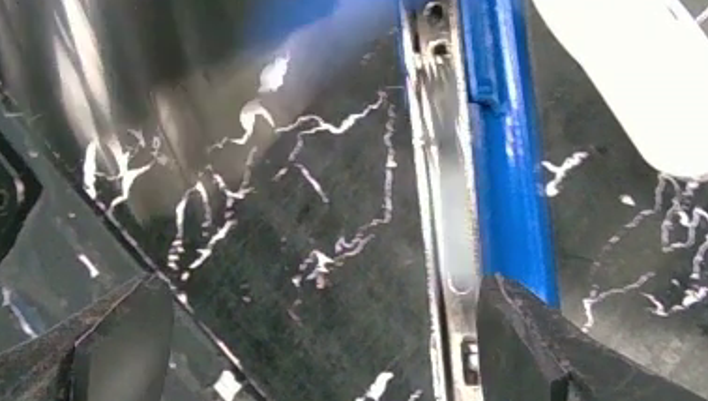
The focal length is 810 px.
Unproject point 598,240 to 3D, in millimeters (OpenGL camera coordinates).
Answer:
(69, -11, -228)

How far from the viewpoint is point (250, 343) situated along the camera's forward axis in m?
0.29

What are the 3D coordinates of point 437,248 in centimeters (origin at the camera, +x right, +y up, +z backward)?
(2.3, -1.3, -22.6)

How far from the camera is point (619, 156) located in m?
0.22

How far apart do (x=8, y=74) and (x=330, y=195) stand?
159mm

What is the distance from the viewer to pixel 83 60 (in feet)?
1.03

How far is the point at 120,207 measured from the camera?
1.028 ft

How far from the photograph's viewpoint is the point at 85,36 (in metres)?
0.31

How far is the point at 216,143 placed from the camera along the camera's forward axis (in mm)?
288

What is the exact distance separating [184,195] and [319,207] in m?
0.06

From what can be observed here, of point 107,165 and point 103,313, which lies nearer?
point 103,313

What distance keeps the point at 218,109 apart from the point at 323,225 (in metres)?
0.06

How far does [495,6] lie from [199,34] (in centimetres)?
11.3

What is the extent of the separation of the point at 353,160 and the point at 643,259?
94 millimetres

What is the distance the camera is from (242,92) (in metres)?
0.28

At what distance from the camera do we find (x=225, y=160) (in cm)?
28.7

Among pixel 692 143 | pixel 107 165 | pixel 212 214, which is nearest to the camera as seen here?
pixel 692 143

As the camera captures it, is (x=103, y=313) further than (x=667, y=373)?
No

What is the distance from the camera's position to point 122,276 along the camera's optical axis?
32.2 cm

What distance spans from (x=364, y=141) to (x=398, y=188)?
0.02 metres

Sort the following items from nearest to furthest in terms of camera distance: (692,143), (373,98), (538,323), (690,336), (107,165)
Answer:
(538,323), (692,143), (690,336), (373,98), (107,165)

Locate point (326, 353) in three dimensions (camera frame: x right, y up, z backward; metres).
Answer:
(-0.009, -0.052, -0.275)

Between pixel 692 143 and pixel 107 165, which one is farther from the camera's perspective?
pixel 107 165
